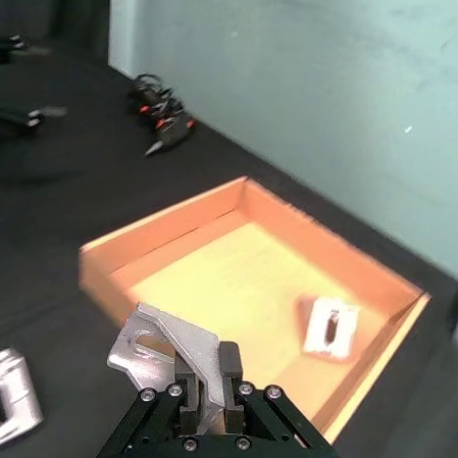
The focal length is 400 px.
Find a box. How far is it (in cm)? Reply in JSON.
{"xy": [232, 259], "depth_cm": 37.7}
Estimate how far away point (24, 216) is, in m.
0.368
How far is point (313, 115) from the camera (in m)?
0.779
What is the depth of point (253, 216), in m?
0.429
